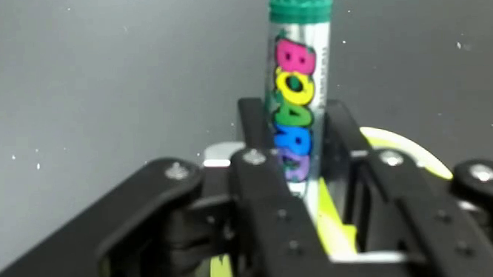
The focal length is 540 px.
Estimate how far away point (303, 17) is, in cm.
14.9
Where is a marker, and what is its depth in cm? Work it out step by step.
Location: (302, 27)
Opposite edges: (269, 53), (328, 57)
Apparent size = √((328 − 269)² + (57 − 53)²) = 59 px
Real size ≈ 1.7 cm
Depth = focal length × real size / apparent size = 540 × 1.7 / 59 = 15.6 cm
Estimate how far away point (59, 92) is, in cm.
29.7
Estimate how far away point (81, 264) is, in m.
0.092
